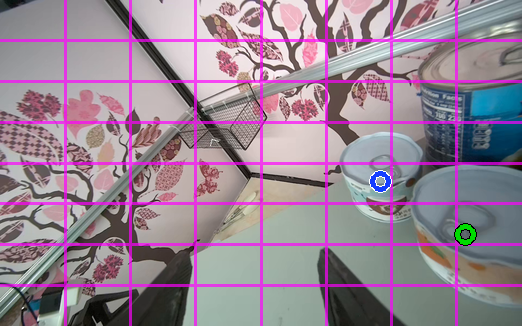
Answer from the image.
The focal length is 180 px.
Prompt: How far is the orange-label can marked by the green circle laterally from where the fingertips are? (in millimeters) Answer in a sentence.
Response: That's 145 mm right.

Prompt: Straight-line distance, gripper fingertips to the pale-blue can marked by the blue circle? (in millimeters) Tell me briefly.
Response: Something like 155 mm.

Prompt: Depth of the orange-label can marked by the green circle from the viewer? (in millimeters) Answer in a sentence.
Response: It's roughly 124 mm from the lens.

